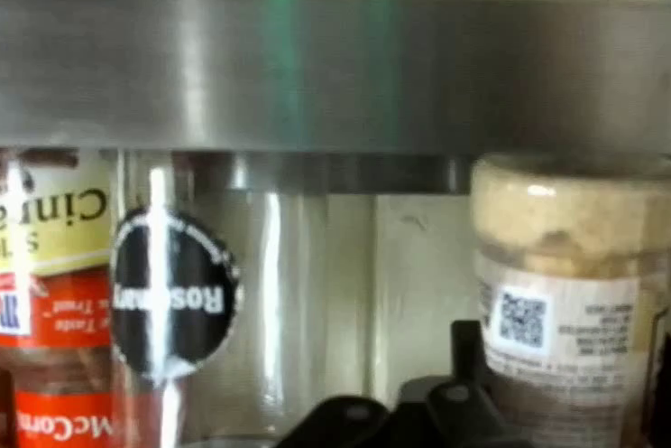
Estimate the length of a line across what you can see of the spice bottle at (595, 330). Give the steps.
True span ≈ 3.6 cm
Edges: (481, 329), (665, 332)
Span in the image = sqrt((665 - 481)^2 + (332 - 329)^2) = 184 px
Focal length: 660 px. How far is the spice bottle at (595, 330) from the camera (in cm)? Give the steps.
Distance = focal length * true span / span in the image = 660 * 3.6 / 184 = 12.9 cm
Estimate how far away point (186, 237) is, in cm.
11.7
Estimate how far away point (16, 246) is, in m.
0.139
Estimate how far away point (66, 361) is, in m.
0.145
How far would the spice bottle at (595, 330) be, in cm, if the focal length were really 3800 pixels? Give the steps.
Distance = focal length * true span / span in the image = 3800 * 3.6 / 184 = 74.3 cm
